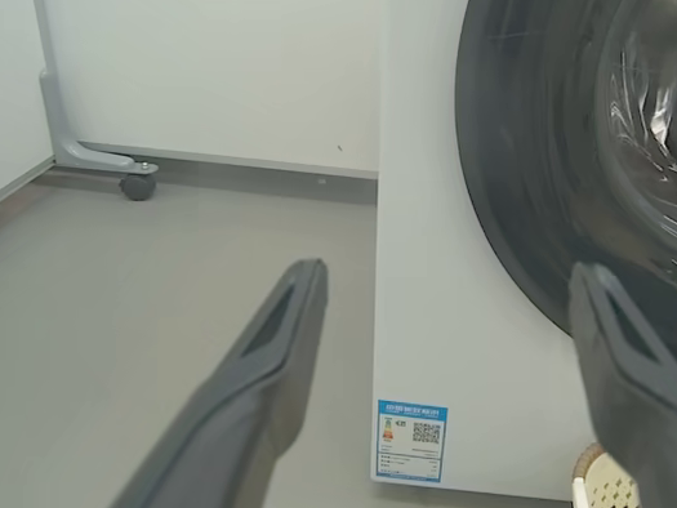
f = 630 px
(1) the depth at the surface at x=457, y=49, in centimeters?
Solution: 40.4 cm
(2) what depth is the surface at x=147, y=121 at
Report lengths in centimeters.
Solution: 118.8 cm
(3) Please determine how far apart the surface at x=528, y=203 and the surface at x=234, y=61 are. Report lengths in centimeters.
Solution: 78.4 cm
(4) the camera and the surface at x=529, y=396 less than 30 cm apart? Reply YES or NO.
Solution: NO
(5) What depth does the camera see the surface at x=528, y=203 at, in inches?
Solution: 16.7 in
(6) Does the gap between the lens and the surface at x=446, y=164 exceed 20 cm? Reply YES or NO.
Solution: YES
